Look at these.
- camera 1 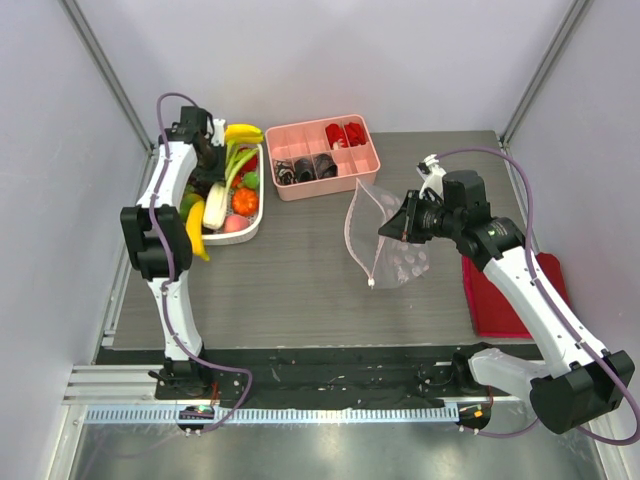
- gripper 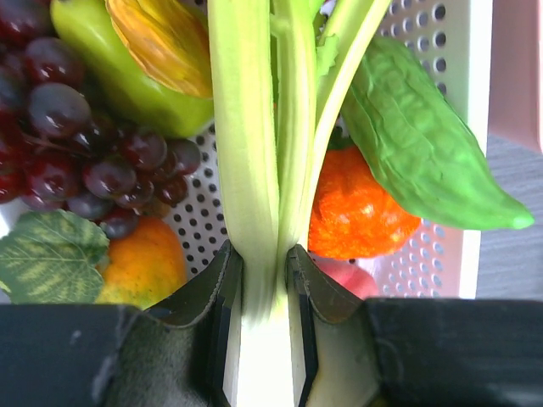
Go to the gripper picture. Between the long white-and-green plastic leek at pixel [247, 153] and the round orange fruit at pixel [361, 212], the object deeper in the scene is the round orange fruit.
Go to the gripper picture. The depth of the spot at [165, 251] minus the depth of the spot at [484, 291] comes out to -0.10 metres.
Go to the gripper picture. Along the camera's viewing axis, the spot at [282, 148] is 0.12 metres out.
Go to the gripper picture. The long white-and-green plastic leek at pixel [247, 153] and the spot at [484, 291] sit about 0.29 metres from each other.
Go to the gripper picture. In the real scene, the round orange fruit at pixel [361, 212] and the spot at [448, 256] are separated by 0.06 metres, point to point.
